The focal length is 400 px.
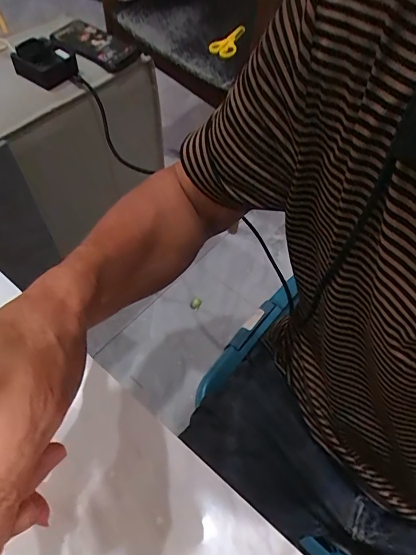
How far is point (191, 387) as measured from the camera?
0.94 m

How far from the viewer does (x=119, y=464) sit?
29.4 centimetres

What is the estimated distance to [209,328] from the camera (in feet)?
3.33

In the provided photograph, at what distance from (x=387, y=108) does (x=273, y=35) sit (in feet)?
0.31

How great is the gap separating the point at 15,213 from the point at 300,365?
1.740ft

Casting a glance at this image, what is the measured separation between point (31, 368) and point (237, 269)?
36.73 inches

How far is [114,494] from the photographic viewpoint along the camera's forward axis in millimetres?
284

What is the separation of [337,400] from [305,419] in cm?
8.1

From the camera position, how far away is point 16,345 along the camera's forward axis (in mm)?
183

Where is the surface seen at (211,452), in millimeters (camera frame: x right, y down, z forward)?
(5, 213, 489)

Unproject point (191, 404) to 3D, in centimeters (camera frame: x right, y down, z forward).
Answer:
(-3.7, 28.7, 91.0)

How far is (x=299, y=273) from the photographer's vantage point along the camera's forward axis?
0.38 m

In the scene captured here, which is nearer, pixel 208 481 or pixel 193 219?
pixel 208 481

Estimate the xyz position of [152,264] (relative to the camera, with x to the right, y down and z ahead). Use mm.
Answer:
(-46, -11, 335)

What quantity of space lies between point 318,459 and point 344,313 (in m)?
0.22

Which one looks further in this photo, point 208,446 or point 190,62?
point 190,62

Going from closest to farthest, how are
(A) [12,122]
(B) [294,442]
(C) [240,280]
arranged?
(B) [294,442] → (A) [12,122] → (C) [240,280]

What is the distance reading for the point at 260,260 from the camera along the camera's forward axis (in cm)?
113.4

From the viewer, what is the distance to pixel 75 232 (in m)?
0.86

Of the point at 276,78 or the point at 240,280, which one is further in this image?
the point at 240,280

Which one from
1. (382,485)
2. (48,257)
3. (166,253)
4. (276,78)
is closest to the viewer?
(276,78)

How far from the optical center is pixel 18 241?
0.74 metres

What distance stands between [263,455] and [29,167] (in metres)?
0.55
